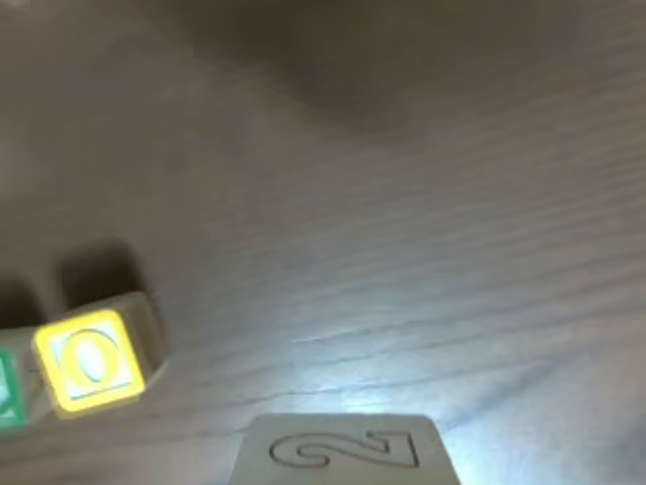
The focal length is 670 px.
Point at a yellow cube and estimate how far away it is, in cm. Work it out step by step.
Pixel: (99, 348)
Opposite edges: (45, 375), (160, 336)
Span in the image = √((160 - 45)² + (375 - 336)²) = 121 px
True span ≈ 3.9 cm
Distance = focal length · true span / span in the image = 670 · 3.9 / 121 = 21.6 cm
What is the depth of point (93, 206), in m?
0.237
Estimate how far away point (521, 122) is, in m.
0.226
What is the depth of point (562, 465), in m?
0.248
